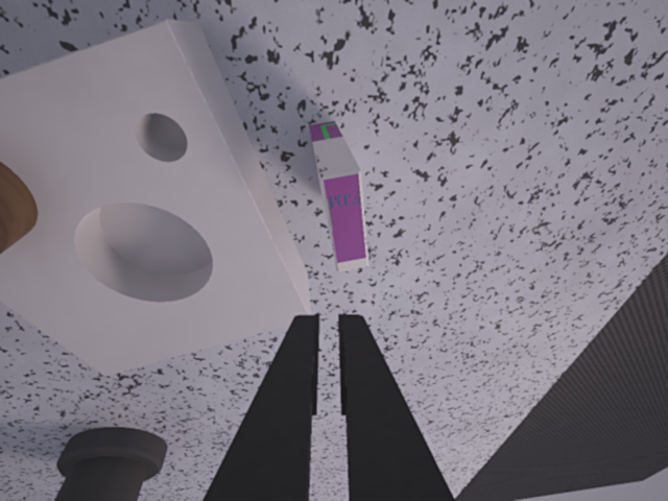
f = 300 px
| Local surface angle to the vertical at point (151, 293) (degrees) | 0 |
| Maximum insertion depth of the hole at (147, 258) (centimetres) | 2 |
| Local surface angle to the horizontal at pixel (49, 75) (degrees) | 0 |
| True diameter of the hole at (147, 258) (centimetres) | 5 |
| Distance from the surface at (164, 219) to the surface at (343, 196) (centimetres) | 10 |
